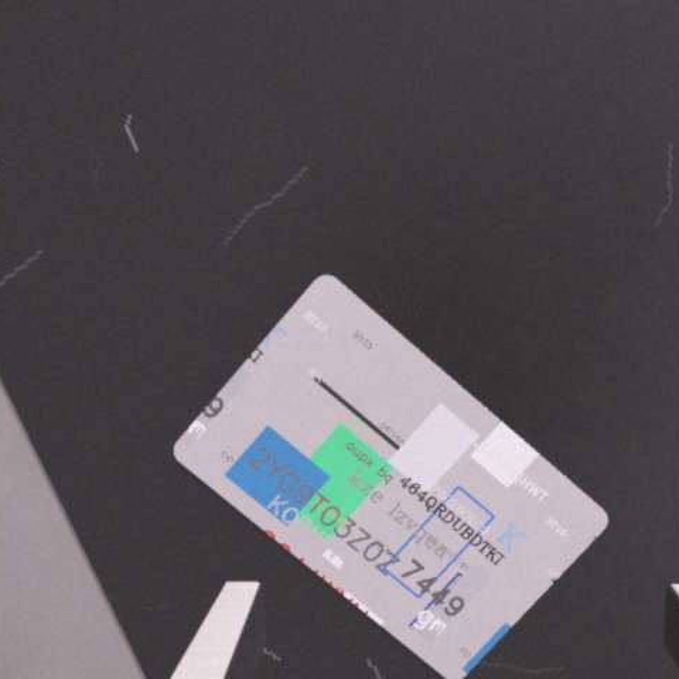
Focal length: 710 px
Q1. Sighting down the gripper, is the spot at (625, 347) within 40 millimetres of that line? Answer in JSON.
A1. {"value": false}

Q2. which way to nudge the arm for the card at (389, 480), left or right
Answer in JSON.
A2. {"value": "left"}

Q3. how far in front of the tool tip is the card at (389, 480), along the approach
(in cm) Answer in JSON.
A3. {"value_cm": 5.2}

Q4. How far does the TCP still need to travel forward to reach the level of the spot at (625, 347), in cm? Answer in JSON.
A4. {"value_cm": 5.5}

